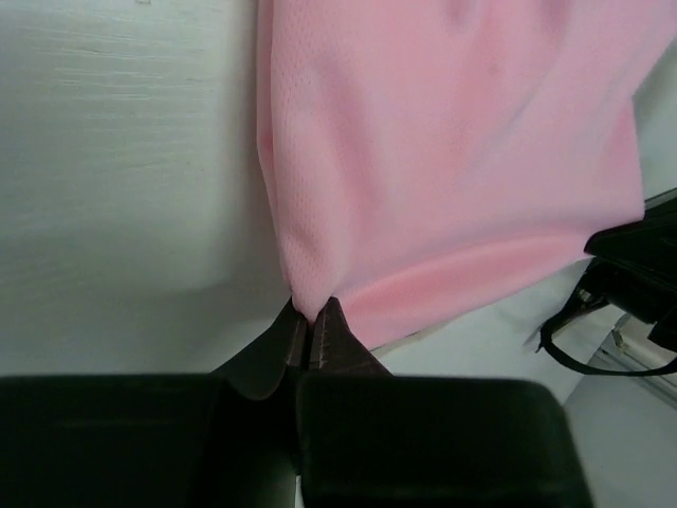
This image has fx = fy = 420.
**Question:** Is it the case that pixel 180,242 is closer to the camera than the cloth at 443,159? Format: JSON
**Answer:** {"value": true}

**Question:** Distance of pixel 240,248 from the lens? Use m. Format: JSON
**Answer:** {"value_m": 0.142}

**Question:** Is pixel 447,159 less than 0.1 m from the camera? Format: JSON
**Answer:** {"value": false}

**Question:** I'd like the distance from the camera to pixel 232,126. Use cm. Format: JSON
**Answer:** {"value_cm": 11.6}

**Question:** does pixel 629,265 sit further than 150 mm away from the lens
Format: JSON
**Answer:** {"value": true}

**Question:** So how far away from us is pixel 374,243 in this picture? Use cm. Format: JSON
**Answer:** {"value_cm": 15.9}

